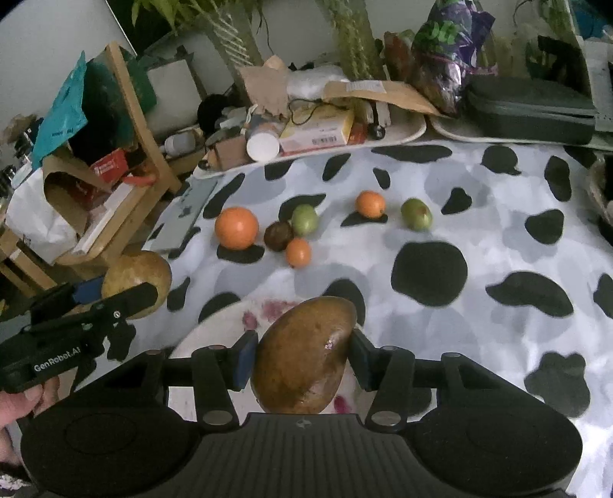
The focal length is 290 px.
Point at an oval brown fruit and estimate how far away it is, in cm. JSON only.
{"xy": [301, 357], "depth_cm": 11.6}
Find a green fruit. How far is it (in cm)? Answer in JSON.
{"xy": [416, 213], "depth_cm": 26.3}
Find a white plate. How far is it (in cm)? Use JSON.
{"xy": [224, 327], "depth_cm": 24.7}
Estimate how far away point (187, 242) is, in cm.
39.1
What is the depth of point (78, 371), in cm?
29.9
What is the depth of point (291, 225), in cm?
31.7
